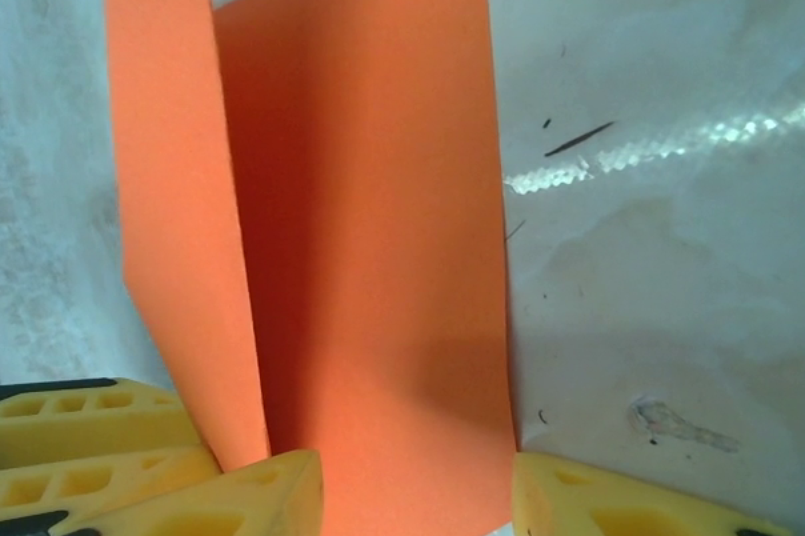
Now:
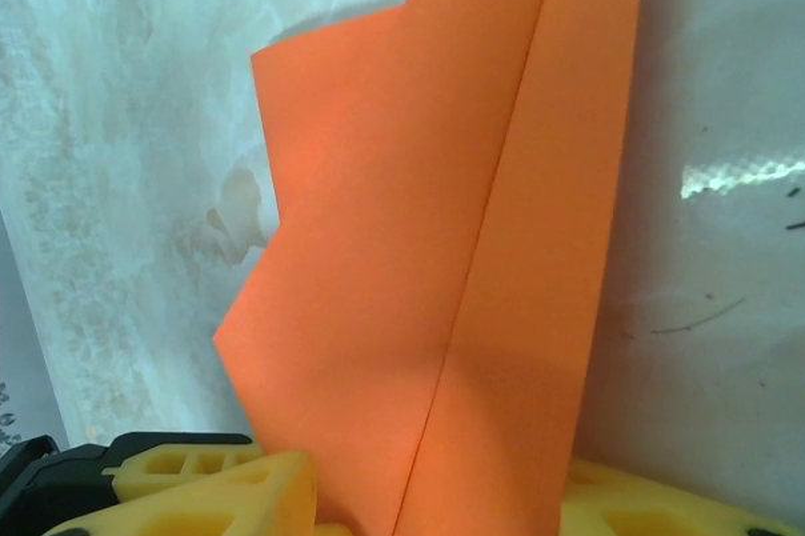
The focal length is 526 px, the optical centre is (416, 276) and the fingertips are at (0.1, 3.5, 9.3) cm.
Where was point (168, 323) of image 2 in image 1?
[95, 301]
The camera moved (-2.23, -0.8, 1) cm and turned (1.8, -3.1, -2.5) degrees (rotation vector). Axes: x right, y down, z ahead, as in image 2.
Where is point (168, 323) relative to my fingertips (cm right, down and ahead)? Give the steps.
In image 1: (95, 301)
Lens distortion: small
Without the rotation = (95, 301) rotated by (-1.8, 3.1, 2.5) degrees = (131, 304)
Parallax in x = 131 - 168 = -37 px
Pixels from centre = 131 - 416 = -285 px
Depth = (focal length * move right - pixels from centre * move ahead) / parallax = (526 * (-2.23) - (-285) * 1) / (-37) = (-1172.98 - (-285)) / (-37) = -887.98 / (-37) = 24.0 cm
Right of the camera = (x - centre x) * depth / focal length = (168 - 416) * 24.0 / 526 = -11.3 cm
Down from the camera = (y - centre y) * depth / focal length = (323 - 276) * 24.0 / 526 = 2.1 cm
From the fingertips = (right, down, depth) - fingertips = (-11.3, 2.1, 24.0) - (0.1, 3.5, 9.3) = (-11.4, -1.4, 14.7) cm
Between the fingers? no
